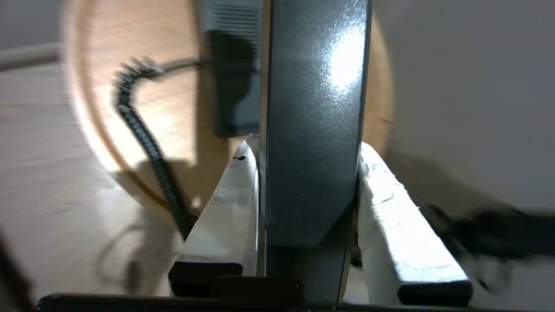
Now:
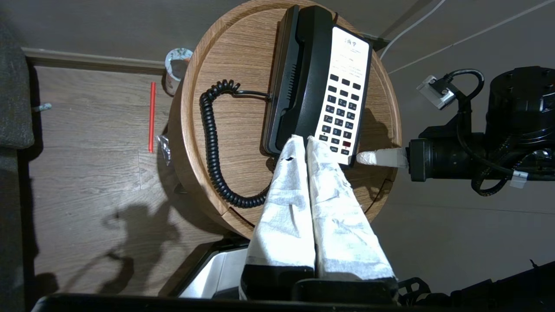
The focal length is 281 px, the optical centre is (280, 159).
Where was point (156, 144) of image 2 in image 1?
hidden
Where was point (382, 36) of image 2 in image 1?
out of view
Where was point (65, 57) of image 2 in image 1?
out of view
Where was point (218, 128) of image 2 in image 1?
[143, 122]
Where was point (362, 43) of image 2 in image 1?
out of view
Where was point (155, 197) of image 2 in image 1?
hidden
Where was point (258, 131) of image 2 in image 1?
[202, 112]
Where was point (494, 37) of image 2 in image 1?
out of view
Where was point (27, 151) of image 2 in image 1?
out of view
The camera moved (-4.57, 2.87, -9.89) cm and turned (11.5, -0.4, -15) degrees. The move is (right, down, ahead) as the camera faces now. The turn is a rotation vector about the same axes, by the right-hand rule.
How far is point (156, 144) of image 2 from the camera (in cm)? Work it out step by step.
Same point in image 1: hidden, so can't triangulate
Depth by eye ≈ 91.8 cm
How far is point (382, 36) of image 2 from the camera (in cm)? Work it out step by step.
Same point in image 1: out of view, so can't triangulate
Depth by eye ≈ 75.2 cm
